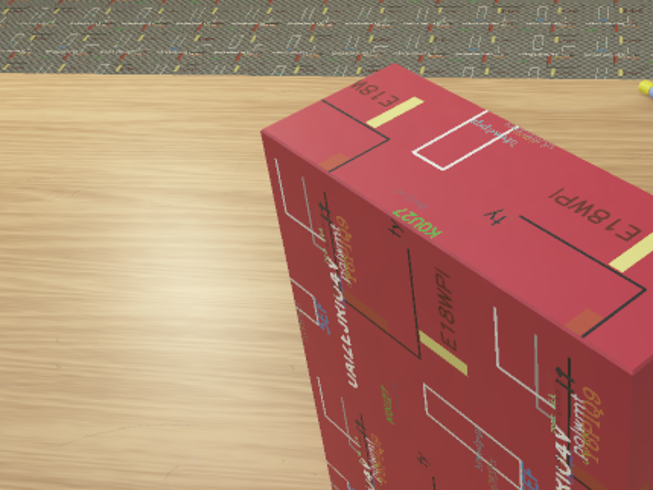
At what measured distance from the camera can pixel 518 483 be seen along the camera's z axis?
13.76 inches

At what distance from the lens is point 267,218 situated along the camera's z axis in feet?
2.299

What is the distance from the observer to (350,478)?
0.480 metres

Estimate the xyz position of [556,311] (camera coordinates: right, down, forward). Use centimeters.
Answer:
(6.3, 1.8, 29.0)

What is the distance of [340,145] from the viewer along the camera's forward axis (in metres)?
0.367

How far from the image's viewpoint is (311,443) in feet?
1.798

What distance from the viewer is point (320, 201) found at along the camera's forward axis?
37.0 centimetres

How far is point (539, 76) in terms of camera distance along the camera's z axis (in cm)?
240.1

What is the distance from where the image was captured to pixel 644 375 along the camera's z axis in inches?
10.75

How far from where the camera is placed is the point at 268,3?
2865 millimetres
